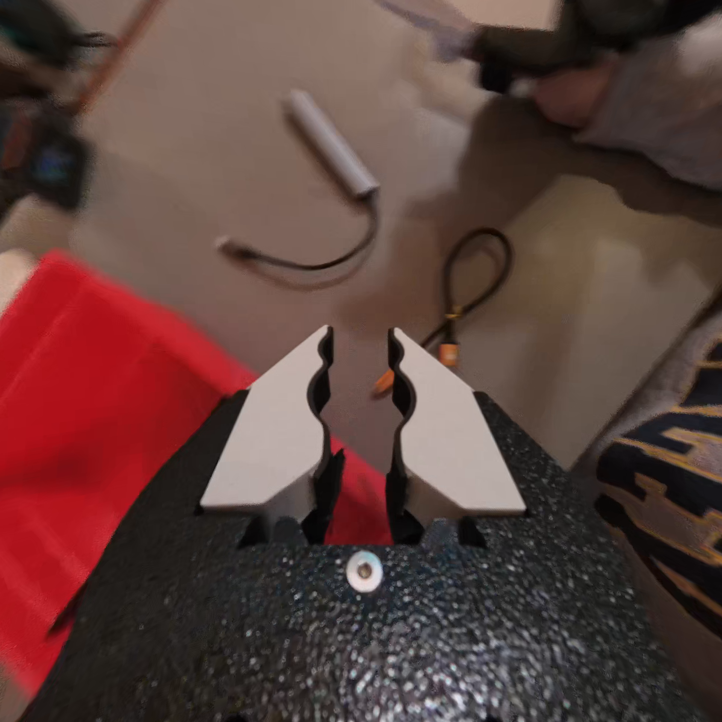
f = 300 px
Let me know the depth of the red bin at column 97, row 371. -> 263 millimeters
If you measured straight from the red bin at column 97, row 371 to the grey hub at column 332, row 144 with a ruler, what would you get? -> 288 millimeters
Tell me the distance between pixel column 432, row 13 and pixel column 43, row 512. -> 440 millimeters
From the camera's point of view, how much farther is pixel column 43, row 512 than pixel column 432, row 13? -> 83 millimeters
